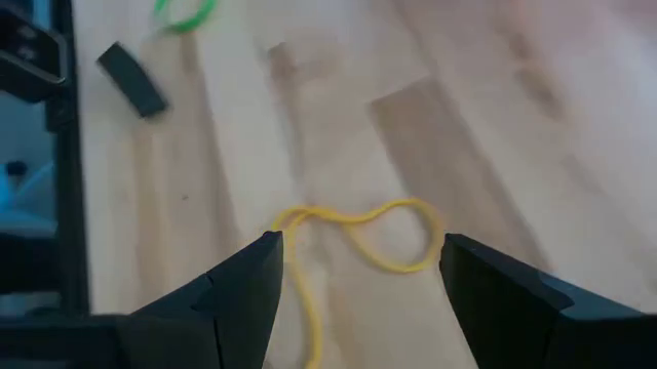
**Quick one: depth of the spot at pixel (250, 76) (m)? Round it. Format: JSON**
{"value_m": 0.21}

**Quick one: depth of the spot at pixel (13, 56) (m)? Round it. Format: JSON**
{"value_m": 0.20}

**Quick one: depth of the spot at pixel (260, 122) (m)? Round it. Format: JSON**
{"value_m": 0.19}

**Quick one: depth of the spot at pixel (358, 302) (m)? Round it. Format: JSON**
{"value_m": 0.15}

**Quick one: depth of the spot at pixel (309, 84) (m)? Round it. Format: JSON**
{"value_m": 0.19}

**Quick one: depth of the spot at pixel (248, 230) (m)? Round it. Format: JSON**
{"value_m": 0.18}

